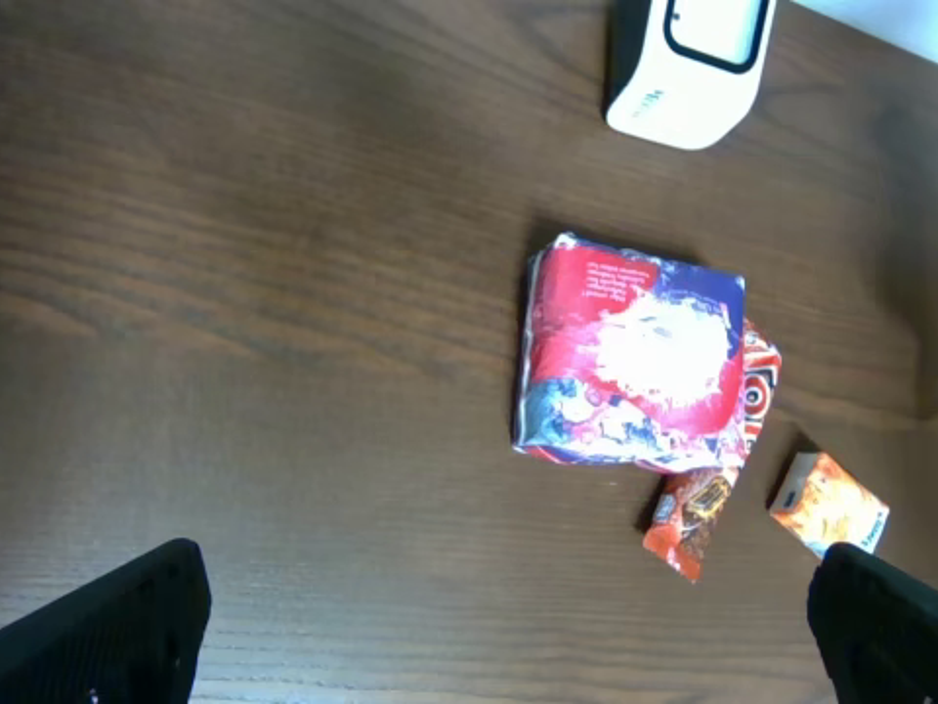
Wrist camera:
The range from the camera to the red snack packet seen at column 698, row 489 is 0.388 meters.
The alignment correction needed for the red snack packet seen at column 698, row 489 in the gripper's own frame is 0.118 meters right and 0.173 meters down.
